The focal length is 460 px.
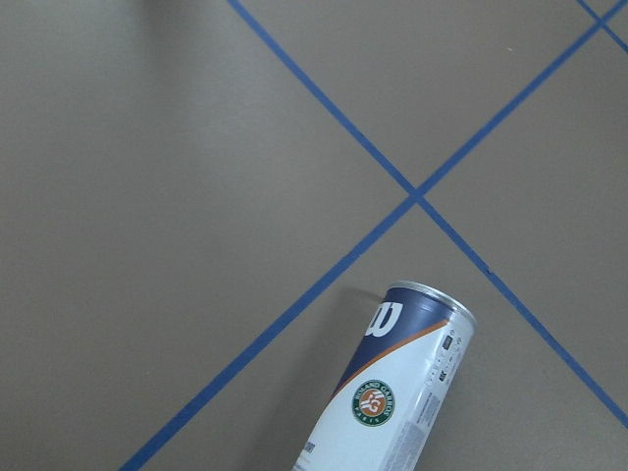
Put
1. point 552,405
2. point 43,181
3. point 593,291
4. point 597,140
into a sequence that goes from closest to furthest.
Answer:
1. point 43,181
2. point 552,405
3. point 593,291
4. point 597,140

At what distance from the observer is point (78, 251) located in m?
0.357

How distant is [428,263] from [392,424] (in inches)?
6.64

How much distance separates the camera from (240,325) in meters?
0.372

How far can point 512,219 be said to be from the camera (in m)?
0.468

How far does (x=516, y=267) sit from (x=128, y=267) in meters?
0.361

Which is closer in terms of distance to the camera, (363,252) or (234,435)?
(234,435)

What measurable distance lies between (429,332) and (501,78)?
34.2cm

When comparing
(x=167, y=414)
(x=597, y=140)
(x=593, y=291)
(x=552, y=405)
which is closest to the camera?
(x=167, y=414)

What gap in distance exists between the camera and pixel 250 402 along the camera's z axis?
0.358 m

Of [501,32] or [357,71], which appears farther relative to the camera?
[501,32]

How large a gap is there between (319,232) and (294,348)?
0.105 m

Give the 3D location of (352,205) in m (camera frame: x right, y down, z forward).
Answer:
(0.036, -0.030, 0.428)

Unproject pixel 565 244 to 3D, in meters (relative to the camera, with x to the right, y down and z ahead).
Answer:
(0.263, 0.008, 0.476)

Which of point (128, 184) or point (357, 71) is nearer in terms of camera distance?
point (128, 184)

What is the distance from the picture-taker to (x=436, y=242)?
43.9 cm

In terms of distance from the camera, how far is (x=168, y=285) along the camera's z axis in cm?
36.7

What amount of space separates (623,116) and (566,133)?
0.100 meters

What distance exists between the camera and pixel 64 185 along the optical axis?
1.208 feet

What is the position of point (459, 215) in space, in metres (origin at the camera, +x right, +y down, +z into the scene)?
(0.145, -0.022, 0.454)

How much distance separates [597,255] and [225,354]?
1.299 ft

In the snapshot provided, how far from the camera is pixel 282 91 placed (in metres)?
0.443

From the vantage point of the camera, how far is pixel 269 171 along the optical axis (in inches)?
16.38
